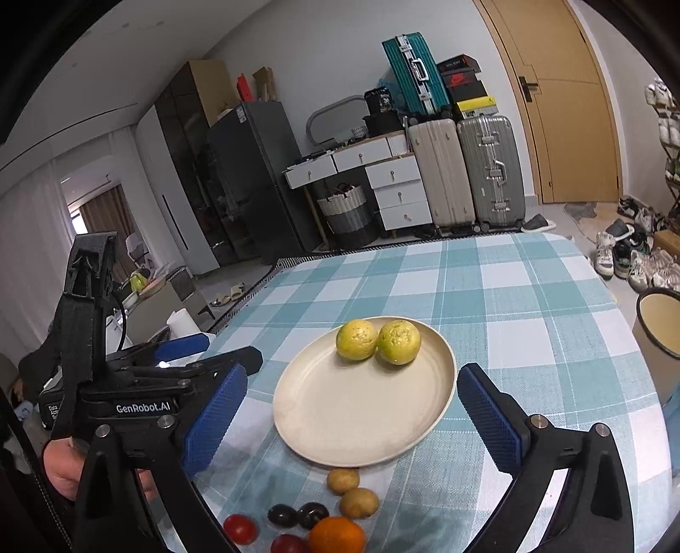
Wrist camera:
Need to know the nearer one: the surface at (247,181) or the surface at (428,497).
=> the surface at (428,497)
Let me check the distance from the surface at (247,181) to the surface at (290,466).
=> 216.4 cm
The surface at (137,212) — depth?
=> 227.2 cm
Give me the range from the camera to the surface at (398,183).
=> 156.8 cm
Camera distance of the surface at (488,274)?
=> 37.2 cm
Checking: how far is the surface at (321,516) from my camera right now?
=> 14.6 cm
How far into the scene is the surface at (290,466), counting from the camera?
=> 21.2 cm
